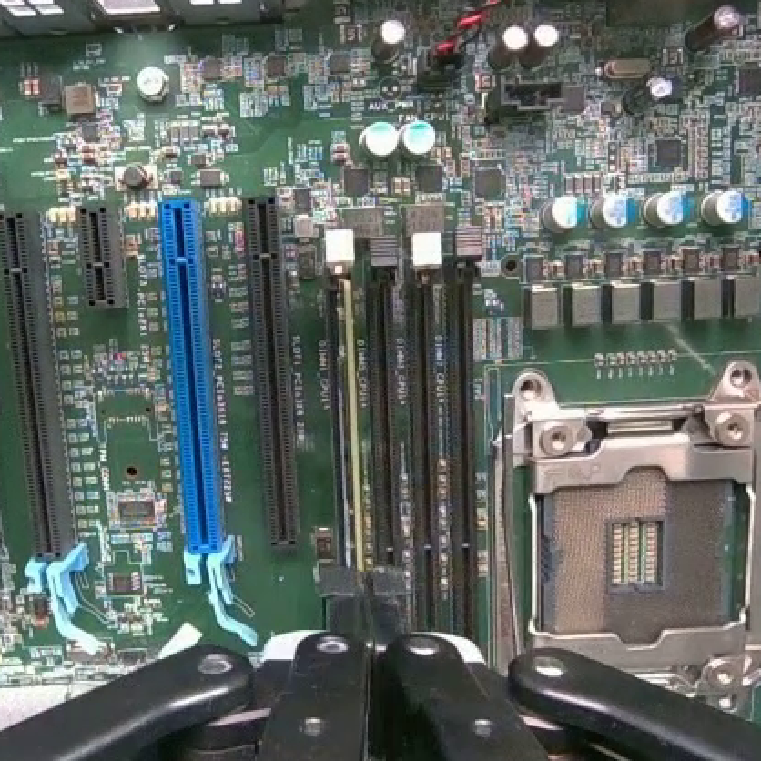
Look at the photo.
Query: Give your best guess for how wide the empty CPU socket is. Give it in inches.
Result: 1.9
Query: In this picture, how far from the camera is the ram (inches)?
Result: 7.4
